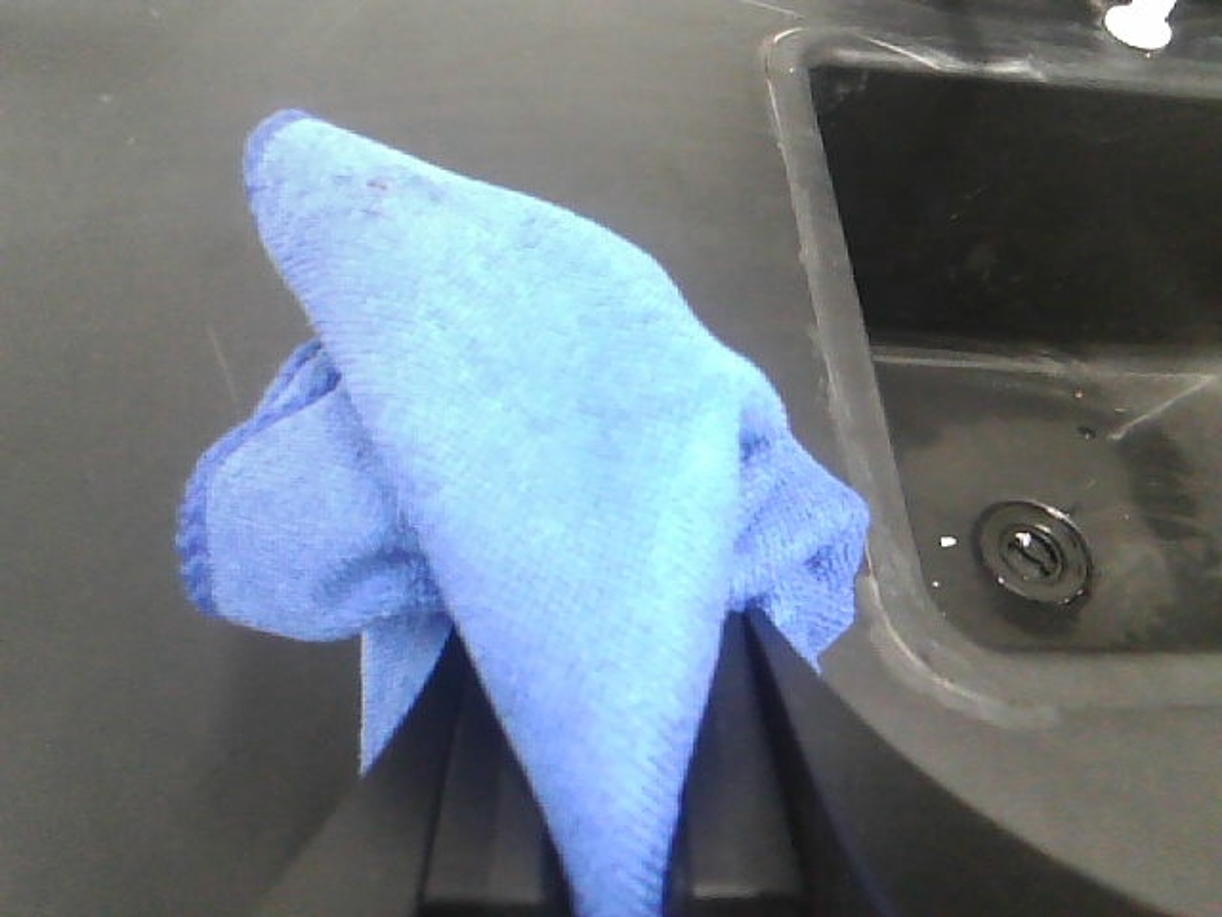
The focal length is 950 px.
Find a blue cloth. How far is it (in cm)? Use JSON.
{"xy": [516, 497], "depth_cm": 10.8}
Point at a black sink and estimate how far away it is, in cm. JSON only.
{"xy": [1032, 383], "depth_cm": 84.4}
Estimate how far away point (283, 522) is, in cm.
12.0
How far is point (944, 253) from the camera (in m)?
0.744
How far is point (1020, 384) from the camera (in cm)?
84.3
